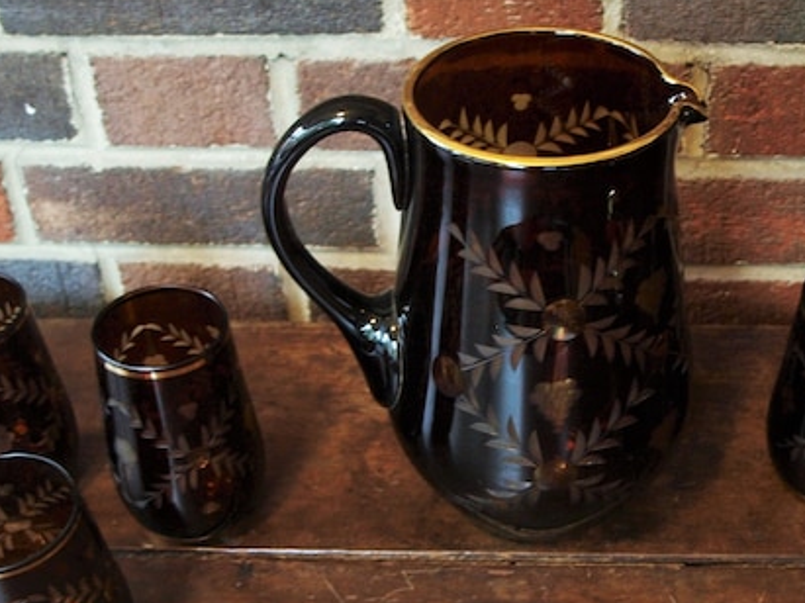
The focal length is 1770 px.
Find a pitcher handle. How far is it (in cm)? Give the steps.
Pixel: (296, 257)
Edge pixels: (328, 100), (375, 398)
Apparent size = sqrt((375 - 328)^2 + (398 - 100)^2) = 302 px
Physical size: about 12.7 cm
Depth = focal length * physical size / apparent size = 1770 * 12.7 / 302 = 74.4 cm
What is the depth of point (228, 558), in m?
0.786
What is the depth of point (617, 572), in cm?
77.9
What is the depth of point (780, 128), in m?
0.870
